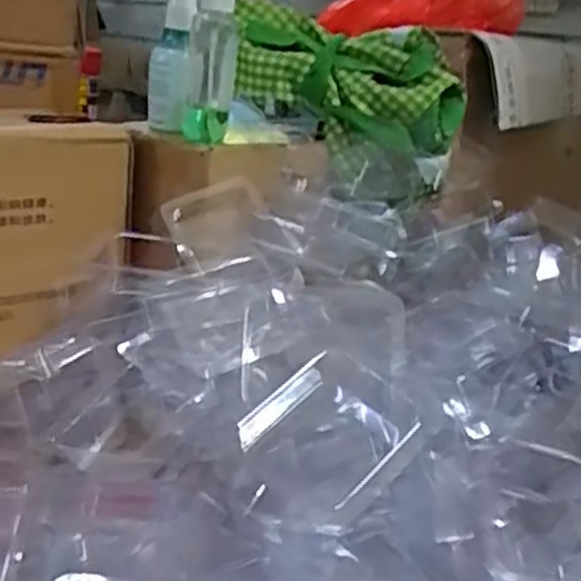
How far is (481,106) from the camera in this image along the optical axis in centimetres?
80.6

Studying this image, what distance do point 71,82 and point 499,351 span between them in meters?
0.50

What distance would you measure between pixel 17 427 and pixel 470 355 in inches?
11.71

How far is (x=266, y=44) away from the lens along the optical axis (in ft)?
2.31

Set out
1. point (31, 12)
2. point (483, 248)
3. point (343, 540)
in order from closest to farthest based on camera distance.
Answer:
point (343, 540) < point (483, 248) < point (31, 12)

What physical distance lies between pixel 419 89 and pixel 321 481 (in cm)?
34.9

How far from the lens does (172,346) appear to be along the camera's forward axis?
52.6 cm

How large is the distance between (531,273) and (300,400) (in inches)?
10.43

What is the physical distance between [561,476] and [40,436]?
12.48 inches

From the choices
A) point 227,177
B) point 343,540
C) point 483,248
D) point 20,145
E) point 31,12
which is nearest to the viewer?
point 343,540

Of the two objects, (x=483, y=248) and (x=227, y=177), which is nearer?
(x=227, y=177)

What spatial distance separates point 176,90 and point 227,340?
21.2 centimetres

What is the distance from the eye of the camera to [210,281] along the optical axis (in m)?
0.53

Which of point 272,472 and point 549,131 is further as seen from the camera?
point 549,131

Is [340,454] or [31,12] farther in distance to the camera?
[31,12]

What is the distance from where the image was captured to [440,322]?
54.8 cm

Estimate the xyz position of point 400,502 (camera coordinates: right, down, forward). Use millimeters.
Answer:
(62, 120, 455)

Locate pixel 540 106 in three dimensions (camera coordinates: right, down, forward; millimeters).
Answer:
(252, -185, 817)

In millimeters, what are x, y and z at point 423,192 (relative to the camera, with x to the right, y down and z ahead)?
(109, -81, 665)

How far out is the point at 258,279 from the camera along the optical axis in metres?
0.55

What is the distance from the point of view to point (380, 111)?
0.66 metres

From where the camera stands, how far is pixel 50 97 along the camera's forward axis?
0.79 meters

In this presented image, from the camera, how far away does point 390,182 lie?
623mm
